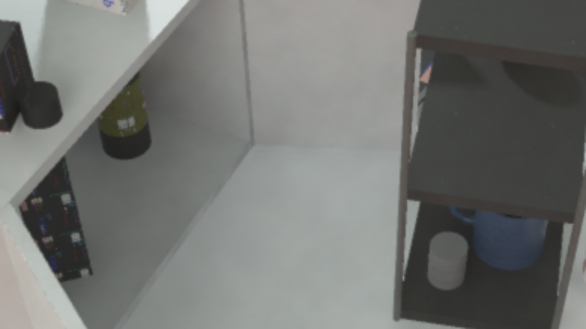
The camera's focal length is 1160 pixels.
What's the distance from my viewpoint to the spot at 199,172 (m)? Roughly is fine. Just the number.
1.4
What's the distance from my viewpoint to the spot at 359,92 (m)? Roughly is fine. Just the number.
1.4
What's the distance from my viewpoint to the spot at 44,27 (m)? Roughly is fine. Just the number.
1.2
